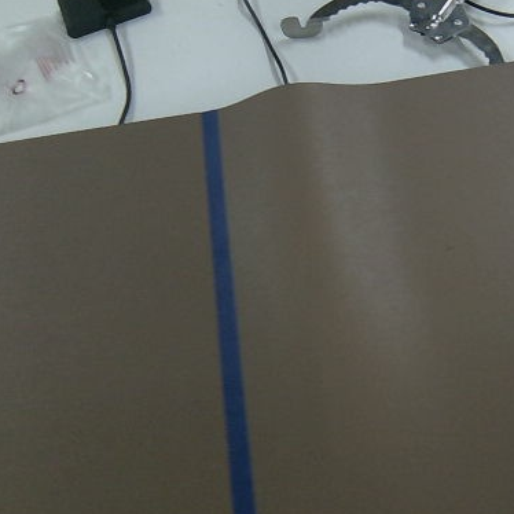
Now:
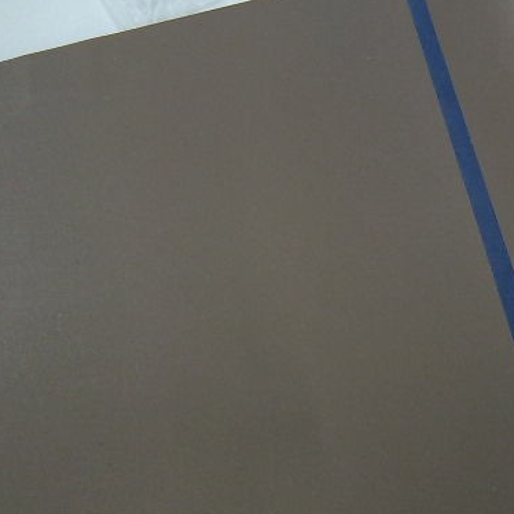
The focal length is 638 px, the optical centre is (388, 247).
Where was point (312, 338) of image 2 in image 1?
[26, 510]
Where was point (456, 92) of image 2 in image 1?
[230, 251]
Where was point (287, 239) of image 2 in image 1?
[27, 397]
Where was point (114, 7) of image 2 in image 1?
out of view
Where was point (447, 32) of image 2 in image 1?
[235, 186]
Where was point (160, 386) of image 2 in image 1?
out of view
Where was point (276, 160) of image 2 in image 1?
[37, 308]
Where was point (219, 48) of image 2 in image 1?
[9, 183]
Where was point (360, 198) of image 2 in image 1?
[110, 357]
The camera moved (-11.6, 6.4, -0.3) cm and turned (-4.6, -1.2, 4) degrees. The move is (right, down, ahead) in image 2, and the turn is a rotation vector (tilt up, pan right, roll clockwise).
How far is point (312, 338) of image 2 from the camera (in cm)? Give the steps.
In image 1: (26, 510)
Lens distortion: small
Without the rotation = (26, 510) rotated by (4.6, 1.2, -4) degrees = (71, 472)
Disparity in x = 71 - 312 = -241 px
Pixels from centre = 71 - 388 = -317 px
Depth = (focal length * move right - pixels from centre * move ahead) / disparity = (638 * (-11.6) - (-317) * (-0.3)) / (-241) = (-7400.8 - 95.1) / (-241) = -7495.9 / (-241) = 31.1 cm
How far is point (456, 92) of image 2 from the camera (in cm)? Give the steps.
In image 1: (230, 251)
Lens distortion: small
Without the rotation = (230, 251) rotated by (4.6, 1.2, -4) degrees = (243, 210)
Disparity in x = 243 - 456 = -213 px
Pixels from centre = 243 - 388 = -145 px
Depth = (focal length * move right - pixels from centre * move ahead) / disparity = (638 * (-11.6) - (-145) * (-0.3)) / (-213) = (-7400.8 - 43.5) / (-213) = -7444.3 / (-213) = 34.9 cm
